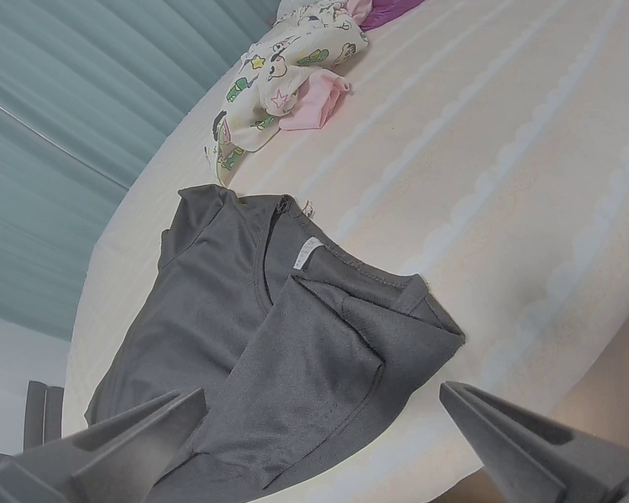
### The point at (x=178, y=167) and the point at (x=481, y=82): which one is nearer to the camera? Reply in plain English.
That would be the point at (x=481, y=82).

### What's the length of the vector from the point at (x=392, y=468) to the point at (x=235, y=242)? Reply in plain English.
~258 mm

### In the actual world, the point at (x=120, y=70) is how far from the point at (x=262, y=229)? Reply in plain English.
approx 1598 mm

